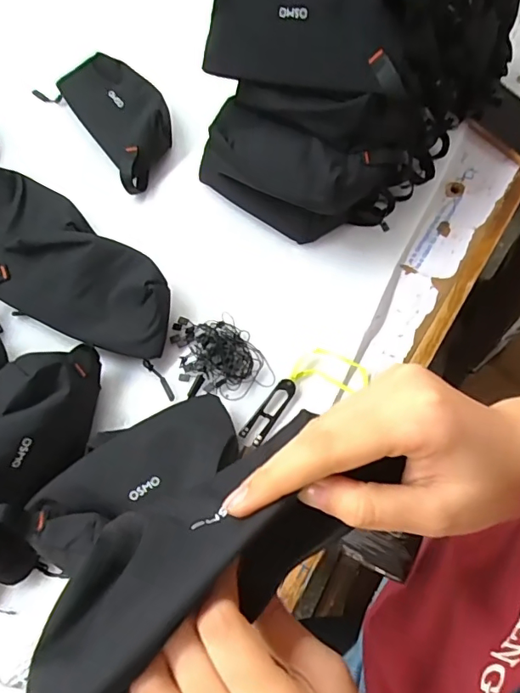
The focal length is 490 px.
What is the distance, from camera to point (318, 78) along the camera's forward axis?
1.452ft

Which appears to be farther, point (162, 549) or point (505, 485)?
point (162, 549)

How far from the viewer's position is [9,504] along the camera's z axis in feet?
1.278

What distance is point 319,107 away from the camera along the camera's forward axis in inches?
17.86

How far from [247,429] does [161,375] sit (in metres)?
0.102

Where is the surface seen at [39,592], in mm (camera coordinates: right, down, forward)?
(-180, 201, 404)

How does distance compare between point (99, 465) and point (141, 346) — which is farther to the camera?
point (141, 346)

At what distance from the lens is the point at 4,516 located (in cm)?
37.8

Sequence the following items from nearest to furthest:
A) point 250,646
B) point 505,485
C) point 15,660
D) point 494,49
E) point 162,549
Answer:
1. point 250,646
2. point 505,485
3. point 162,549
4. point 15,660
5. point 494,49

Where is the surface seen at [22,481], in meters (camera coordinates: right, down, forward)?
(-0.193, 0.110, 0.400)

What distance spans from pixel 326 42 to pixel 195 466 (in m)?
0.376

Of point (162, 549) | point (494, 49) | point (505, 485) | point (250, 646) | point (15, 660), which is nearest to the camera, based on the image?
point (250, 646)

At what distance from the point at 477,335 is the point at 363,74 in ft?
2.585

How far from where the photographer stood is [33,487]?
1.323 feet

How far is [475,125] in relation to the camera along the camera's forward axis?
1.980 feet

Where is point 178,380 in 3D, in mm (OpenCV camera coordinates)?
(-79, 33, 480)

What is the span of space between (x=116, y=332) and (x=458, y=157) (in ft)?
1.466

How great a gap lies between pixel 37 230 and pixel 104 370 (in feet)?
0.508

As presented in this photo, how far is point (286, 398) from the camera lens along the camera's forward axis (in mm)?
466

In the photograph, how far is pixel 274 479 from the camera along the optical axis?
0.196 meters

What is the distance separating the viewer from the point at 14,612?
0.401 metres

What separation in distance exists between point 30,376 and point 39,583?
0.561 feet

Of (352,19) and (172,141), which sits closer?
(352,19)
